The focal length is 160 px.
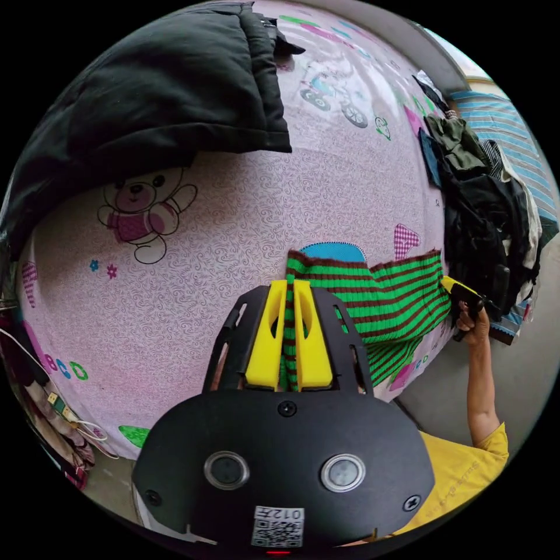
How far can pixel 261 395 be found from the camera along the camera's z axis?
0.050 m

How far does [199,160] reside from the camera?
147 mm

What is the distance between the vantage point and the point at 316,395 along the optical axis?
5.0cm
